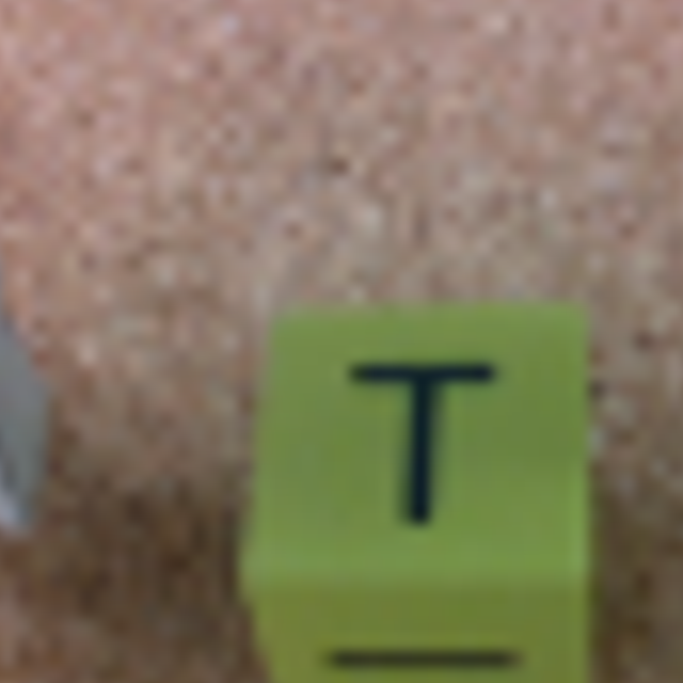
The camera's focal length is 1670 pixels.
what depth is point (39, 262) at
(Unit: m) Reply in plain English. Depth: 0.23 m.
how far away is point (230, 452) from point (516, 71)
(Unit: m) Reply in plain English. Straight line: 0.08 m.
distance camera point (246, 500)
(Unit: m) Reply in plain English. Its depth is about 0.20 m.
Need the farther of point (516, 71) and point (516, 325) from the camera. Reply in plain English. Point (516, 71) is the more distant one.
